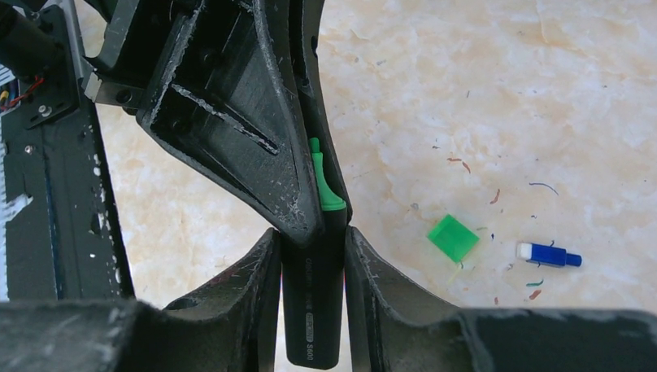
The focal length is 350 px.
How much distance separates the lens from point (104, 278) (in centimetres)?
33.2

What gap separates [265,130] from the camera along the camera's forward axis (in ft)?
0.418

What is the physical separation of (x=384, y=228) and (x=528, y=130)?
15.0 cm

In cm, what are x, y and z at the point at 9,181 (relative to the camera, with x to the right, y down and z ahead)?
(-36.5, -0.5, 39.3)

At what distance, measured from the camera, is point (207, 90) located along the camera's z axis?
0.134 metres

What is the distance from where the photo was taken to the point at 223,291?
0.081 meters

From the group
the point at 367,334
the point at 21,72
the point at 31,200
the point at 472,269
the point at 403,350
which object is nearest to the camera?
the point at 403,350

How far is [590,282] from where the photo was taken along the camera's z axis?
0.832 feet

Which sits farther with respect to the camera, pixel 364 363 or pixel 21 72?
pixel 21 72

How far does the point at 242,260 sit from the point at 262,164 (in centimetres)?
4.0

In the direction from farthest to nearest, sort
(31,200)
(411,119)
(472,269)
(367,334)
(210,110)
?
(31,200), (411,119), (472,269), (210,110), (367,334)

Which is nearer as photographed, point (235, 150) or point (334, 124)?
point (235, 150)

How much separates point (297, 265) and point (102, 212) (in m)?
0.313

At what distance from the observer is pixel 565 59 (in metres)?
0.318

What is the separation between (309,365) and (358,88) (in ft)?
0.881

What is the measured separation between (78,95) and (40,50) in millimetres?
76

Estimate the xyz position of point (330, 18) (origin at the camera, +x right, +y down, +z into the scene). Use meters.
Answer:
(0.002, -0.186, 0.391)

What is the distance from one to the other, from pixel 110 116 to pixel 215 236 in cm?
21.2

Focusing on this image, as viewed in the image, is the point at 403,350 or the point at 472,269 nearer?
the point at 403,350

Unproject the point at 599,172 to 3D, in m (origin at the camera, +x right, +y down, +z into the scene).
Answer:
(0.215, -0.010, 0.279)

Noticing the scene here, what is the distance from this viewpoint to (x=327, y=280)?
14.0cm

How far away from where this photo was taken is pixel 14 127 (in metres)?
0.422

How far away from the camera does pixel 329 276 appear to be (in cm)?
14.0
